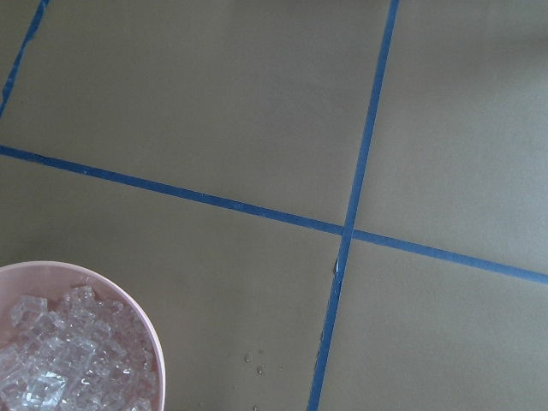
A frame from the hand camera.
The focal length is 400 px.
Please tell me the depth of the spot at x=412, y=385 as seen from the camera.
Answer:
15.7 inches
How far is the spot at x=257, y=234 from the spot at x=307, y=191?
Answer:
2.8 inches
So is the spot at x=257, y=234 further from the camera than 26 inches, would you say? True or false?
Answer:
False
